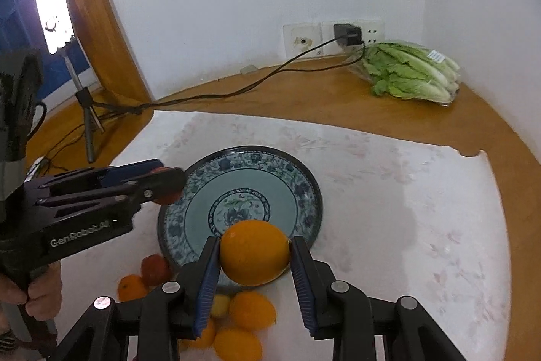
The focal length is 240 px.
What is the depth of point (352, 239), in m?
0.210
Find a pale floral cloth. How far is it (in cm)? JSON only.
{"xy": [409, 216], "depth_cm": 20.8}
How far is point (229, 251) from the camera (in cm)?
10.3
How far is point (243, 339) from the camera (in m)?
0.149
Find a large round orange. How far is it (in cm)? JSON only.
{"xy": [255, 253], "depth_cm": 10.1}
